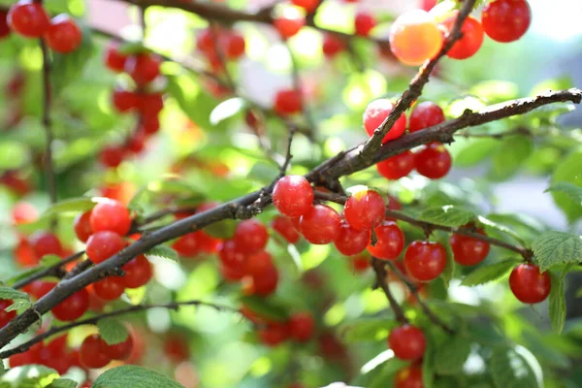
(1) Estimate the camera's range to the green leaf at (557,302).
A) 239 mm
B) 419 mm
Solution: A
(2) I'd like to know the distance between the green leaf at (557,302) and the ripe red cherry at (467,38).
A) 105 mm
B) 74 mm
Solution: B
(3) camera to the spot at (434,31) longer than camera to the spot at (467,243)?
A) Yes
B) No
Solution: B
(4) I'd like the distance from the camera to the ripe red cherry at (467,38).
A) 234 mm
B) 1061 mm
C) 499 mm
D) 110 mm
Solution: A
(5) the spot at (445,218) vs the spot at (440,307), which is further away
A) the spot at (440,307)
B) the spot at (445,218)
Solution: A
(6) What's the depth of the serrated green leaf at (489,273) in this frame?
A) 252 mm
B) 52 mm
C) 148 mm
D) 87 mm
Solution: A
(7) What is the Euclidean distance between the spot at (440,307) and the serrated green leaf at (489,273)?
A) 37 mm
B) 69 mm
Solution: A
